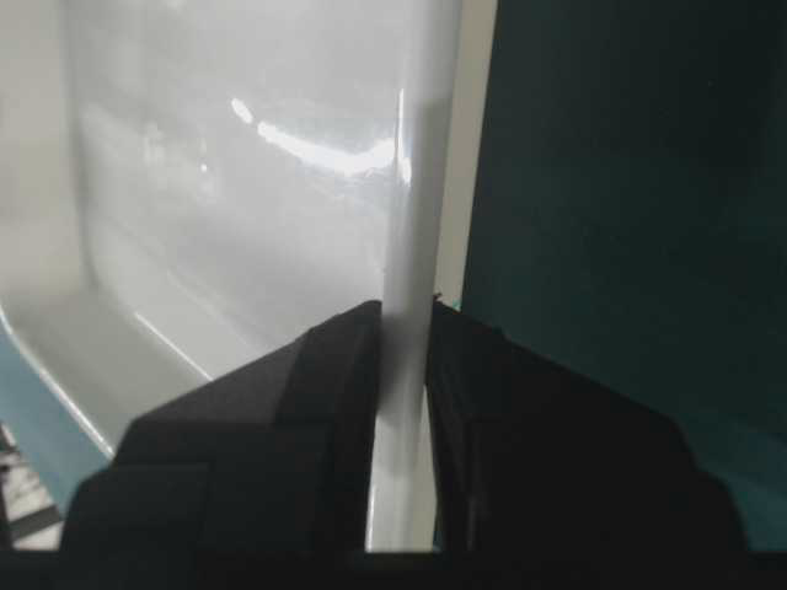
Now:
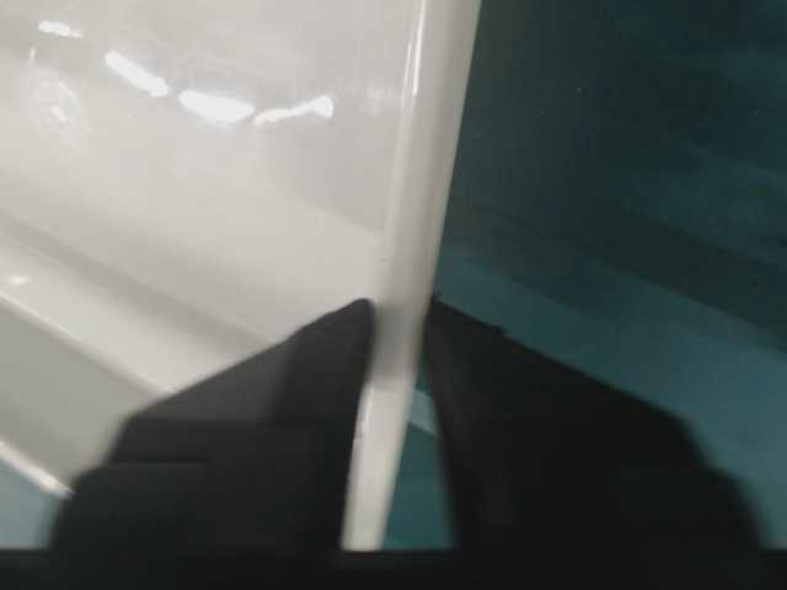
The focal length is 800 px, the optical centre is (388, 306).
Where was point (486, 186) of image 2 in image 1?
[641, 211]
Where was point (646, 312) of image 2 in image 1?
out of view
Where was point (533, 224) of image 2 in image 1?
[694, 257]
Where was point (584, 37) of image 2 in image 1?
[761, 24]
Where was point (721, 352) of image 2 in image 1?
out of view
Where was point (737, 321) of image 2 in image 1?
out of view
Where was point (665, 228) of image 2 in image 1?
out of view
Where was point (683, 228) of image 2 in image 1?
out of view
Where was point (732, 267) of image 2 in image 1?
out of view
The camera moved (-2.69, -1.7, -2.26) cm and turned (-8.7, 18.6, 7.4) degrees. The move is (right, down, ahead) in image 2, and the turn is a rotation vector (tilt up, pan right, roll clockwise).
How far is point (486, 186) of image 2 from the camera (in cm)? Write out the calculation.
In image 1: (641, 211)
Lens distortion: small
With the camera's turn undone = (641, 211) rotated by (8.7, -18.6, -7.4) degrees = (355, 76)
Parallax in x = 355 - 486 = -131 px
Pixels from centre = 355 - 388 = -33 px
Depth = (focal length * move right - pixels from centre * move ahead) / parallax = (800 * (-2.69) - (-33) * (-2.26)) / (-131) = (-2152 - 74.58) / (-131) = -2226.58 / (-131) = 17.0 cm
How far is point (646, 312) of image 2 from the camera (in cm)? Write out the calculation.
In image 1: out of view, so can't triangulate
Estimated depth: about 16.5 cm
